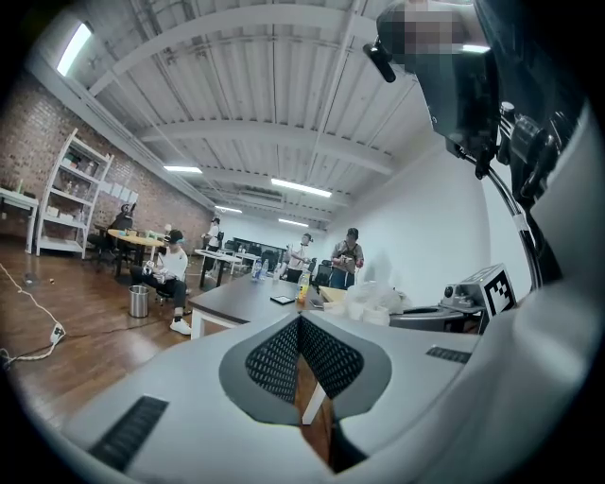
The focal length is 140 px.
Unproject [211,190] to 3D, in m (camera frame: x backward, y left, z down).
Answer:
(-4.555, 3.208, -1.746)

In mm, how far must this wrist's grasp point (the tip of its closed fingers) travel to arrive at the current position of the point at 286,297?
1009

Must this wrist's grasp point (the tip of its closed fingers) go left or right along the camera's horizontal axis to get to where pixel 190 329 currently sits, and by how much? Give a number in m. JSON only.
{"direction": "left", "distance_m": 1.189}

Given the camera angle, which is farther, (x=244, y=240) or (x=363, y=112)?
(x=244, y=240)

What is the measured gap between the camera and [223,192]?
4.541 meters

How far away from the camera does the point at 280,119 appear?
1806 mm

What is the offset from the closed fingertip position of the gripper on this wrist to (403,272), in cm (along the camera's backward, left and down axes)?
(-154.9, -139.3, 41.2)

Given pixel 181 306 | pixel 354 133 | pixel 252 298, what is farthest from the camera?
pixel 354 133

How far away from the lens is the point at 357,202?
3.300 m

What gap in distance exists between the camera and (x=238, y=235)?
4.932 m

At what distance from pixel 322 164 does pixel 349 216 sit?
5.637 feet

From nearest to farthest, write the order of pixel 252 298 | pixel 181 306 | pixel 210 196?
pixel 252 298, pixel 181 306, pixel 210 196

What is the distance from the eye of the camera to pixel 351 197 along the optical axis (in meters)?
3.706

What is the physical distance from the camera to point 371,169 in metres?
2.481

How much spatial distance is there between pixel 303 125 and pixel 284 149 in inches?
29.48

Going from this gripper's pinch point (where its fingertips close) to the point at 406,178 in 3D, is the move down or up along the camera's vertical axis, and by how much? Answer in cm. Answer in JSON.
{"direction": "up", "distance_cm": 99.3}

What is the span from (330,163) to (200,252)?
306.9cm

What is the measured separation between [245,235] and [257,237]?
0.461 m

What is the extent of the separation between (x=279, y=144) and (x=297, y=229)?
10.582 ft

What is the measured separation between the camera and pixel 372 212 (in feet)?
8.926

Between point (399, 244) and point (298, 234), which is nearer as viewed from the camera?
point (399, 244)

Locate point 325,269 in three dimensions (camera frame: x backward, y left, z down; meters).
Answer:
(-4.474, -0.831, 1.011)

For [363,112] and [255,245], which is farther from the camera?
[255,245]

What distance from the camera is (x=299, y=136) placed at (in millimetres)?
1886

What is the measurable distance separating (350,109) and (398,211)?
5.377ft

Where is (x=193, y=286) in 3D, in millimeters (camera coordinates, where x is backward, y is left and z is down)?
(-2381, 2123, 970)

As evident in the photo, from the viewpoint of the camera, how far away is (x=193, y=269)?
11.447 ft
